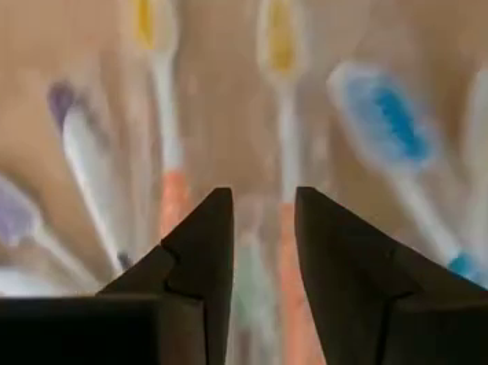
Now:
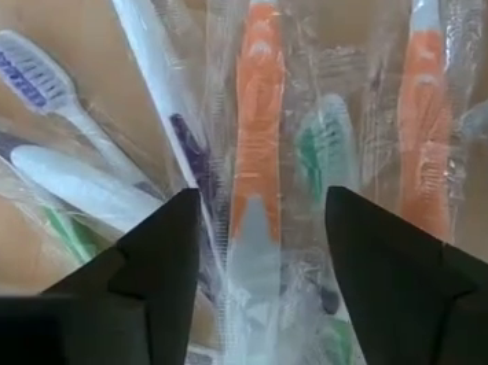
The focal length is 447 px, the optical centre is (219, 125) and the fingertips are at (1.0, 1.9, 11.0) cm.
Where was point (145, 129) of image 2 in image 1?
[95, 259]
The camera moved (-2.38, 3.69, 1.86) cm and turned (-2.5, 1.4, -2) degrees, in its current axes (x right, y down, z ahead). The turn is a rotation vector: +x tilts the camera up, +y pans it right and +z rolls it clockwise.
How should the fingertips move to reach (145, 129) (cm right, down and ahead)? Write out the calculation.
Match in image 1: (95, 259)
Lens distortion: small
With the camera's turn undone = (95, 259) rotated by (2.5, -1.4, 2) degrees = (80, 234)
Shift in y = 234 - 129 = 105 px
Pixels from centre = 234 - 125 = 109 px
Depth = (focal length * move down - pixels from centre * move ahead) / shift = (447 * 3.69 - 109 * 1.86) / 105 = (1649.43 - 202.74) / 105 = 1446.69 / 105 = 13.8 cm
Right of the camera = (x - centre x) * depth / focal length = (145 - 219) * 13.8 / 447 = -2.3 cm
Down from the camera = (y - centre y) * depth / focal length = (129 - 125) * 13.8 / 447 = 0.1 cm
Offset = (right, down, depth) - fingertips = (-2.3, 0.1, 13.8) - (1.0, 1.9, 11.0) = (-3.3, -1.8, 2.8) cm
Between the fingers? no
